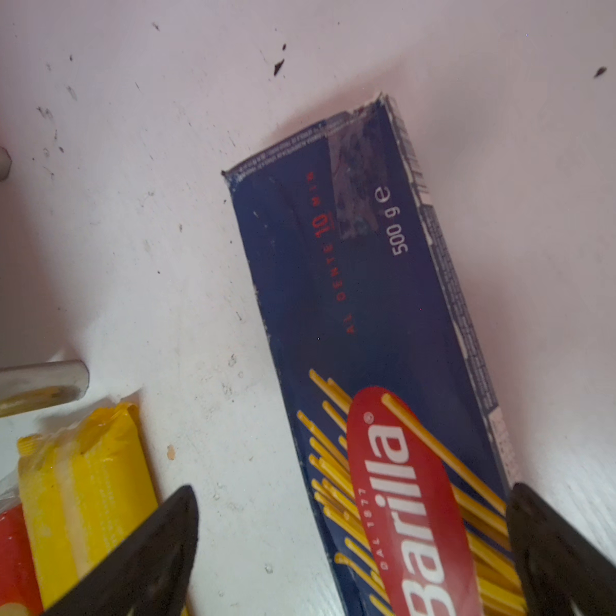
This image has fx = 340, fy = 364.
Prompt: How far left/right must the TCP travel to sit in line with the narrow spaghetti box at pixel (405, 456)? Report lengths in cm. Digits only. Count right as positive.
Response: 2.0

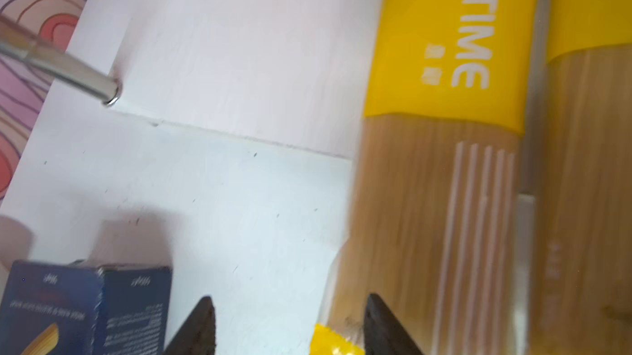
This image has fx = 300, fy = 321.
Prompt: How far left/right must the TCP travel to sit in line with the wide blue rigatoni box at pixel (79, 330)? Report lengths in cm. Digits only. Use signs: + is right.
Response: -15.6

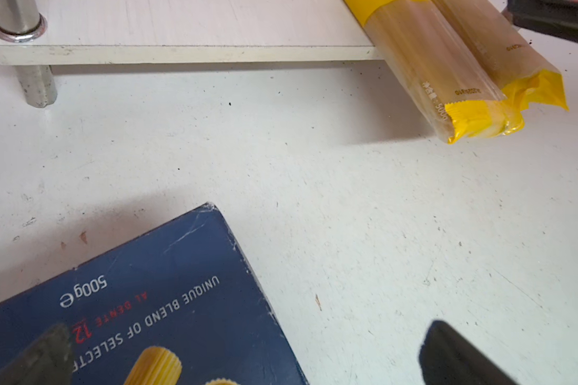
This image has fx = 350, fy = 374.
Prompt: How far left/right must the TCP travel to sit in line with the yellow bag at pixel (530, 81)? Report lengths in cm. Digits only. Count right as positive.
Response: 24.0

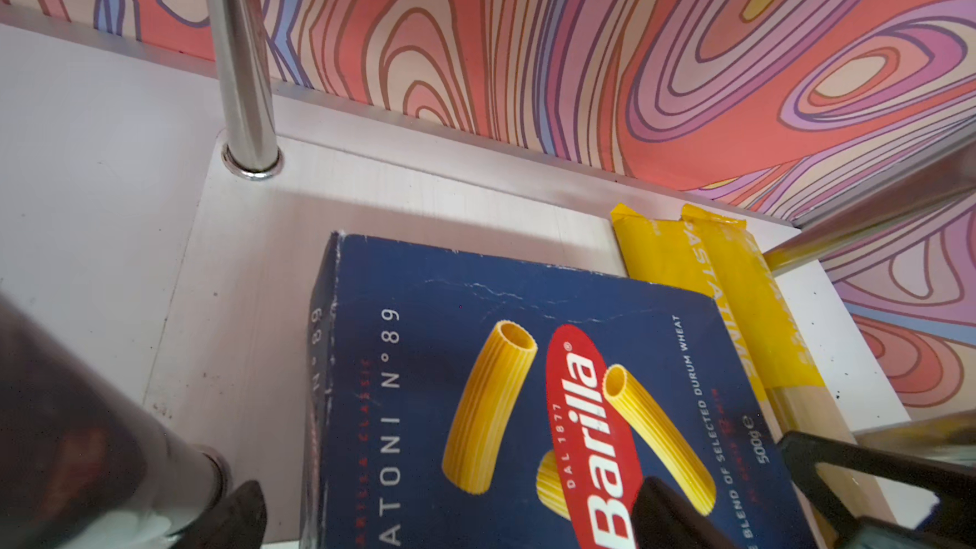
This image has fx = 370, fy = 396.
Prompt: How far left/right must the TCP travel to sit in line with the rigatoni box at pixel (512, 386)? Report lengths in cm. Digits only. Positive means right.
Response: 2.5

